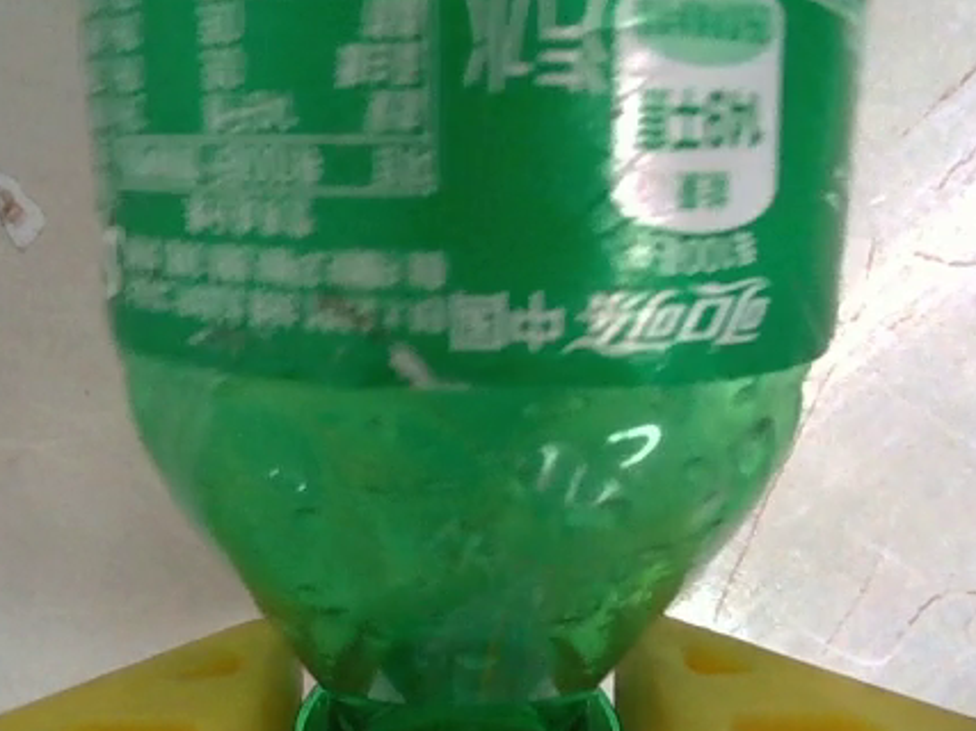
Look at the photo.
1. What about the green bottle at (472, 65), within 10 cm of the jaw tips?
Yes.
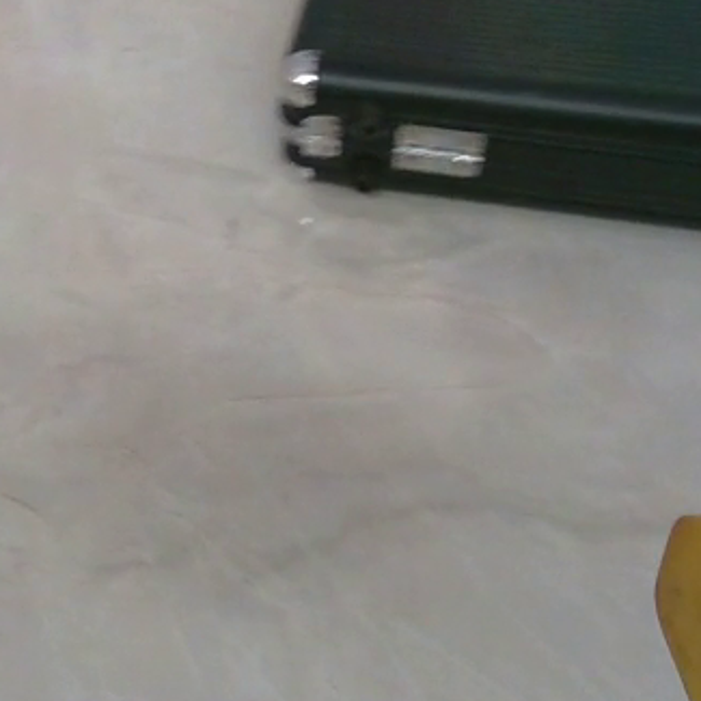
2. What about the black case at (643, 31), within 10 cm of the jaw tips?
No.
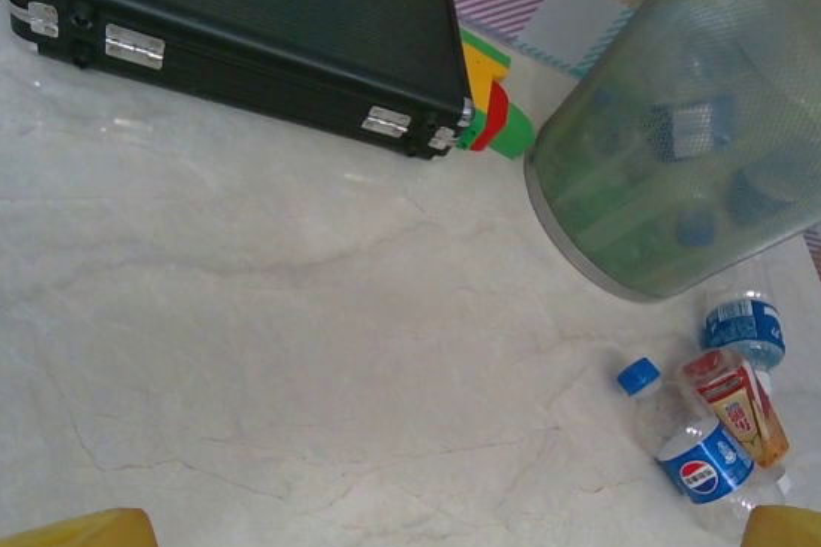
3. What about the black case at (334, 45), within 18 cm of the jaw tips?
No.
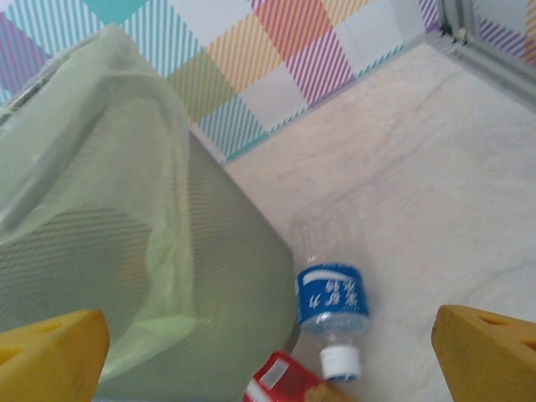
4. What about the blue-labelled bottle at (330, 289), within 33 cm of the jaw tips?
Yes.
